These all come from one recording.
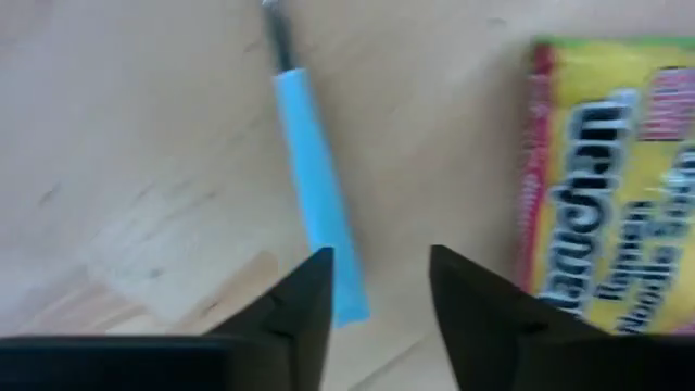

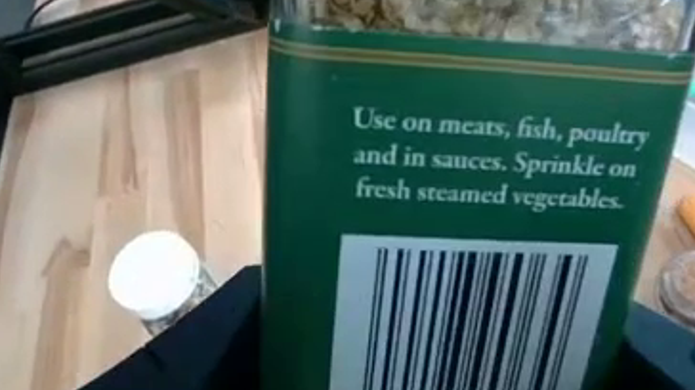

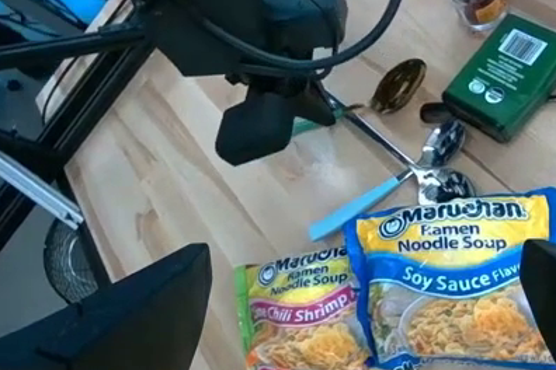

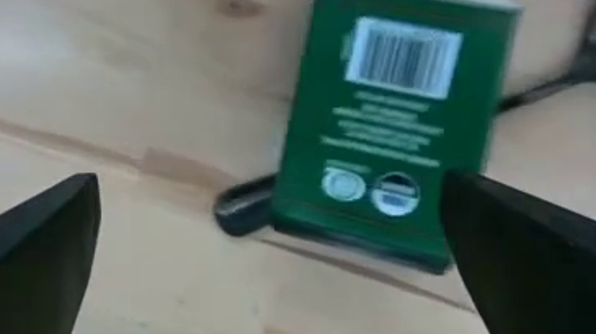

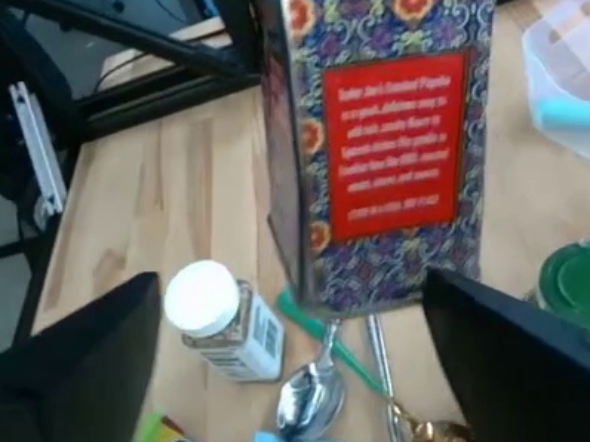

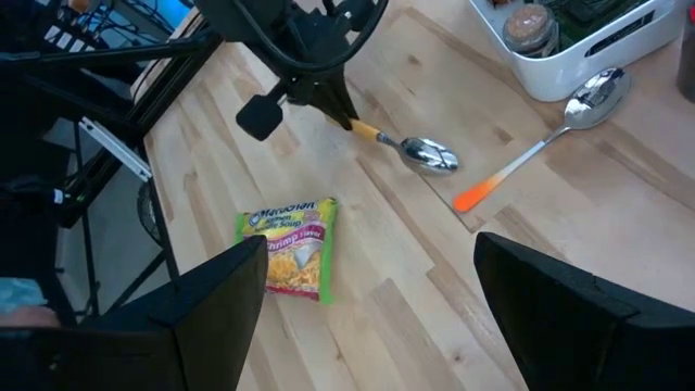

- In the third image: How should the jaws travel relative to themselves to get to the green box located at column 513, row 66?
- right: 11.8 centimeters, up: 2.3 centimeters, forward: 24.2 centimeters
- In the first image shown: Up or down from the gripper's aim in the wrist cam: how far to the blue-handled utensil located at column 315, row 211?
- up: 1.4 centimeters
